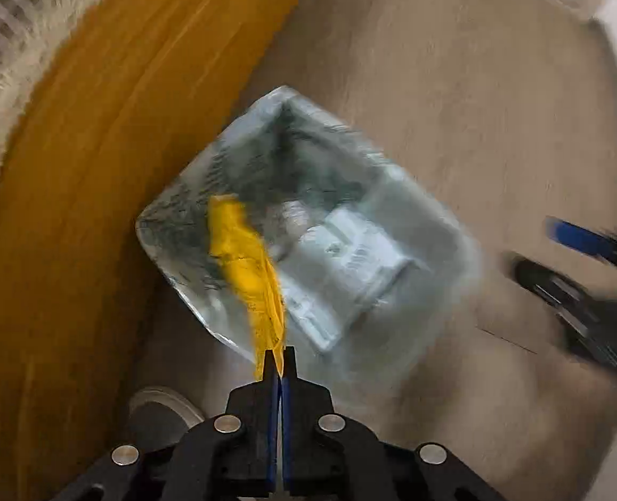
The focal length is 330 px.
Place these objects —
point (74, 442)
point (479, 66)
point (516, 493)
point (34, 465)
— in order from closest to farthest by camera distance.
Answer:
point (34, 465)
point (74, 442)
point (516, 493)
point (479, 66)

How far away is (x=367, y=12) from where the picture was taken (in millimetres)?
558

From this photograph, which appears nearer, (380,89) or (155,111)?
(155,111)

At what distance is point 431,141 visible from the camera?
0.502m

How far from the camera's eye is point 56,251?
180mm

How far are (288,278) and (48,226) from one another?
0.984ft

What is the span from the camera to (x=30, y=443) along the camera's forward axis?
17.4 cm

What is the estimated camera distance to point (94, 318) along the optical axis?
0.843ft

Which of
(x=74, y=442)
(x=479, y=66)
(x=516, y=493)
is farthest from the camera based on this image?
(x=479, y=66)

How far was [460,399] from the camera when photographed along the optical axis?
0.432 m

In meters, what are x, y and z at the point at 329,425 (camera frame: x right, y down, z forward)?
(0.006, 0.046, 0.078)

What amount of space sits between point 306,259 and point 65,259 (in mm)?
292

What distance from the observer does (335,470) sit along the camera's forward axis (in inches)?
2.61

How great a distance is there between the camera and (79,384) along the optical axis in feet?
0.829

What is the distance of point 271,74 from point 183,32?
0.324 metres

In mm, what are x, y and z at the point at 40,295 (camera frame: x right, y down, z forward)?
(-186, 27, 171)

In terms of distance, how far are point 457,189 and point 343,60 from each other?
303mm

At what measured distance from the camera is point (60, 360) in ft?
0.698

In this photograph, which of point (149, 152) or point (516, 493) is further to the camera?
point (516, 493)

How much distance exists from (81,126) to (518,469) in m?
0.751

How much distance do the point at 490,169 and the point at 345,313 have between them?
0.360m

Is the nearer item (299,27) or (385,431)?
(385,431)

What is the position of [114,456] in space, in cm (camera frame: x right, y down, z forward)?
(-4.5, 4.8, 5.6)
